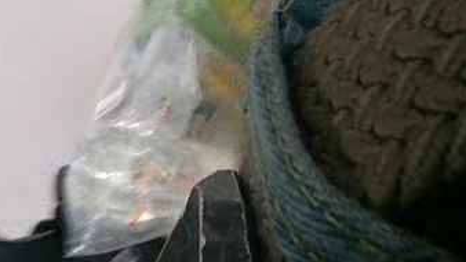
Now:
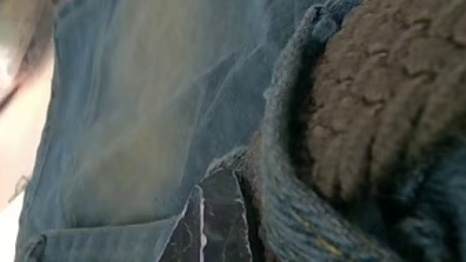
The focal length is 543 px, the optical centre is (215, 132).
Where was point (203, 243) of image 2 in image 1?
on the gripper
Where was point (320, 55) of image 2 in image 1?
on the gripper
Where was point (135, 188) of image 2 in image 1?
hidden
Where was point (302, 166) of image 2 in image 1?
on the gripper
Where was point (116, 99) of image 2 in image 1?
hidden
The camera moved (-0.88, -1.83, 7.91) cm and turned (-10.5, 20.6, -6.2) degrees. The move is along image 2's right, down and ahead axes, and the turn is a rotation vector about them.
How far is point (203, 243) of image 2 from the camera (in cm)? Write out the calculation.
In image 1: it moves with the camera, so can't triangulate
Estimated depth: about 6.7 cm
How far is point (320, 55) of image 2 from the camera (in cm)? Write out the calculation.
In image 1: it moves with the camera, so can't triangulate
Estimated depth: about 7.7 cm
